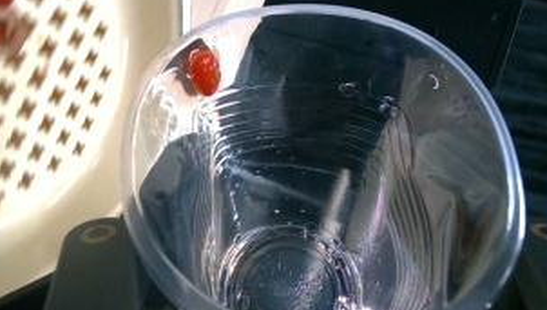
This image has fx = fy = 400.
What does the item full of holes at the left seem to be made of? It seems to be made of plastic.
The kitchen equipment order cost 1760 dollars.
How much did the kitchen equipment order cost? The kitchen equipment order cost 1760 dollars.
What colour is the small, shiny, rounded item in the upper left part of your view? The small shiny item is red.
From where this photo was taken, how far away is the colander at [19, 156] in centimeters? 13.8 cm
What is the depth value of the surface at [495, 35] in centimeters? 173.0 cm
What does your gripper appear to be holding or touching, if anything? A clear cup
